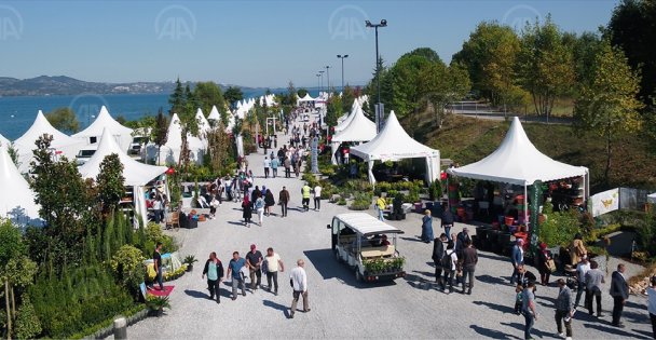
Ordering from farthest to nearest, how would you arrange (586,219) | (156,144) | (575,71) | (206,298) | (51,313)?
(575,71) → (156,144) → (586,219) → (206,298) → (51,313)

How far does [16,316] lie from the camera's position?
37.2 feet

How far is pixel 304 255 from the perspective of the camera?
16859 millimetres

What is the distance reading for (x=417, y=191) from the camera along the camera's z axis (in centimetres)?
2345

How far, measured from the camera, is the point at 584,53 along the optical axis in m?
48.8

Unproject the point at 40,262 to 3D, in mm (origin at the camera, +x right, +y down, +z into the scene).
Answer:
(-6767, 2184, 13742)

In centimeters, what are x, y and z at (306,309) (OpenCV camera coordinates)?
(-45, 299, 1252)

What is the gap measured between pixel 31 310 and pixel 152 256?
4.23 m

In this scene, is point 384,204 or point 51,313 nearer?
point 51,313

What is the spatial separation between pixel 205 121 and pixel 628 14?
27.6m

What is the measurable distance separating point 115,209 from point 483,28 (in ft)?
199

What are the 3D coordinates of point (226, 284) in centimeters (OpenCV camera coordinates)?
(-257, 288, 1471)

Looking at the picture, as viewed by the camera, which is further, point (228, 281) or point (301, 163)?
point (301, 163)

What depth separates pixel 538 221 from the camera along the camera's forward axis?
52.4ft

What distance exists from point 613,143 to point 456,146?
11.3m

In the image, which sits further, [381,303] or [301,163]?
[301,163]

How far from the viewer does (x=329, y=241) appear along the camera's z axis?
1839 centimetres

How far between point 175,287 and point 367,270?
189 inches

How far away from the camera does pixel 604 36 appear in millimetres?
33469

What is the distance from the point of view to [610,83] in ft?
77.5

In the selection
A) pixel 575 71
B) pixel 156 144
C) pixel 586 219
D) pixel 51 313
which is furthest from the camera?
pixel 575 71

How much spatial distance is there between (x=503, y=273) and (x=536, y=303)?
217 centimetres

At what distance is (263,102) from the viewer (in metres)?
66.4
